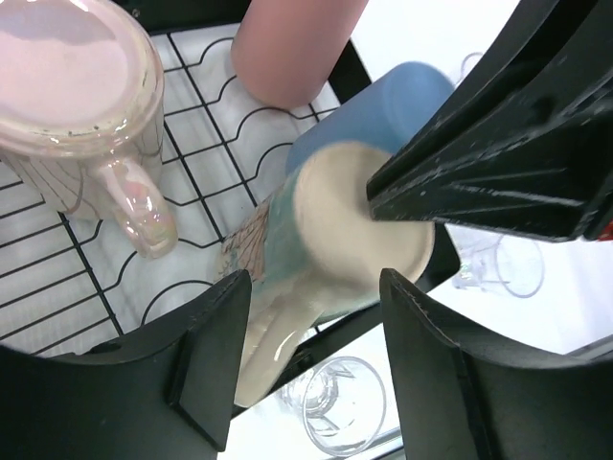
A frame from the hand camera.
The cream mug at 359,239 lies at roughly 16.3 cm from the camera.
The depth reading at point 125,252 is 26.3 cm.
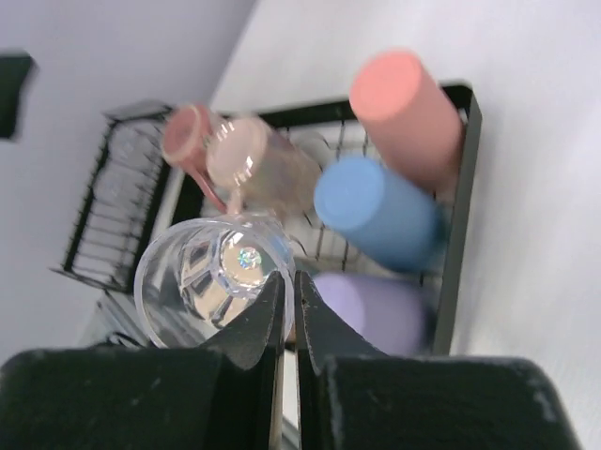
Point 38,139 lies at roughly 57.4 cm from the camera.
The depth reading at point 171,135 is 47.2 cm.
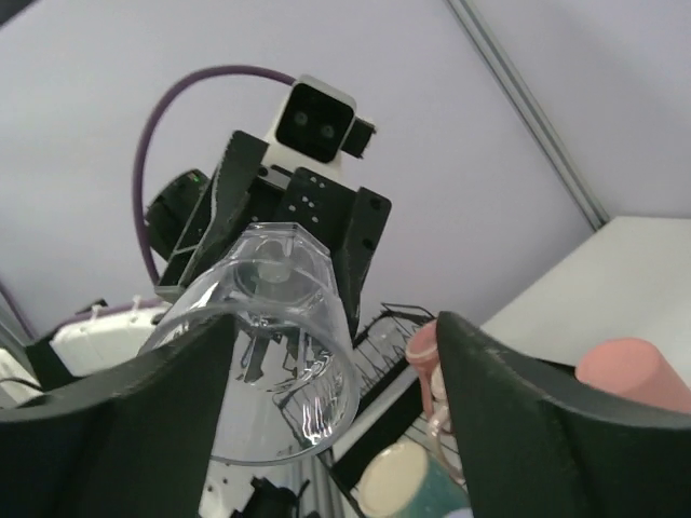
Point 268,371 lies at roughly 14.4 cm from the camera.
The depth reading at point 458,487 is 35.7 cm.
